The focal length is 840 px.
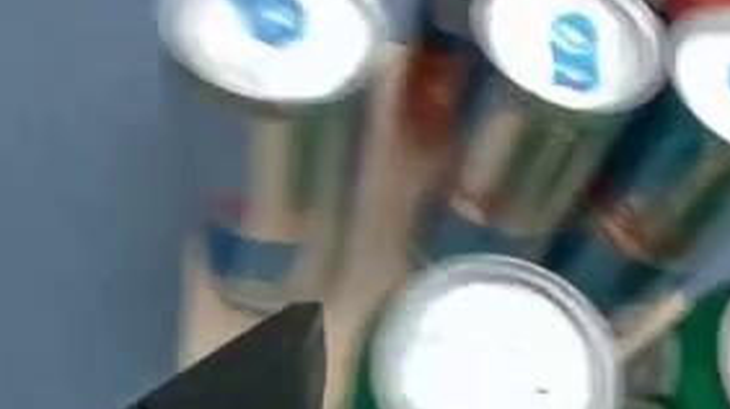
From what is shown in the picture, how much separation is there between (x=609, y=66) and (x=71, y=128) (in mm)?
261

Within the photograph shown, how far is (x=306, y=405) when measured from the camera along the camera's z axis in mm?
97

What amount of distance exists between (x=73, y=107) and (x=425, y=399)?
0.899ft

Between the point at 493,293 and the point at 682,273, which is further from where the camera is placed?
the point at 682,273

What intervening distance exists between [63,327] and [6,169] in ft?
0.256

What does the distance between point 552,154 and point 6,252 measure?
239mm

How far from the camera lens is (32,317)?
0.351 metres

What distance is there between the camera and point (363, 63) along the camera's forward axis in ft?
0.699

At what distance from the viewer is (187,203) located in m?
0.382

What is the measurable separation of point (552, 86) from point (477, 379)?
3.16 inches

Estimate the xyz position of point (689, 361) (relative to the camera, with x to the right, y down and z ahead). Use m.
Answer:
(0.083, 0.040, 0.204)

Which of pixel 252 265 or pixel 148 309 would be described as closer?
pixel 252 265

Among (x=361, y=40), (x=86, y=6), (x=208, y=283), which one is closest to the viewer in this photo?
(x=361, y=40)

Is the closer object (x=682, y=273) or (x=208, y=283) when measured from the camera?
(x=682, y=273)

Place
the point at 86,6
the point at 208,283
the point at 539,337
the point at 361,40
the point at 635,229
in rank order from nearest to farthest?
the point at 539,337 < the point at 361,40 < the point at 635,229 < the point at 208,283 < the point at 86,6

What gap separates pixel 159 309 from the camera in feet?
1.168

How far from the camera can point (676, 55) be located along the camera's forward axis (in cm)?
22.4

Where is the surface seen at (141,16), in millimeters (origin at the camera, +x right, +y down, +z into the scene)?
(-107, -92, 430)

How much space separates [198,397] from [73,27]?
37.8 cm

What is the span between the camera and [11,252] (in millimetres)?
363

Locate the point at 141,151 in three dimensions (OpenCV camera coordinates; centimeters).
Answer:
(-9.7, -2.4, 39.2)

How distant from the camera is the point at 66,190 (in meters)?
0.380

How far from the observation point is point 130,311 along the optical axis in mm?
355
